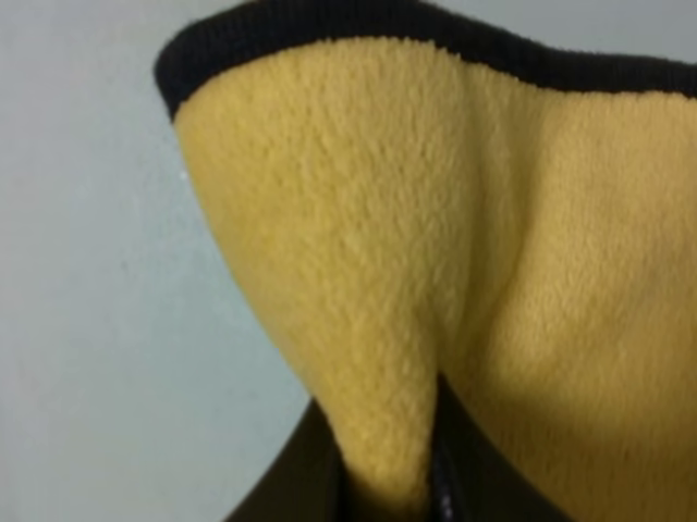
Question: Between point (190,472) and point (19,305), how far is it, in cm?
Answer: Looks like 7.7 centimetres.

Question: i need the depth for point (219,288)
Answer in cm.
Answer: Somewhere near 20.6 centimetres.

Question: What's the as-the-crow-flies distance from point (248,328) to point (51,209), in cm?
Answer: The distance is about 7.4 centimetres.

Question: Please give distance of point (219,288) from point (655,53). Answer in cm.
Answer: About 14.4 centimetres, straight-line.

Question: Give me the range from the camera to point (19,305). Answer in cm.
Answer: Estimated at 21.5 centimetres.

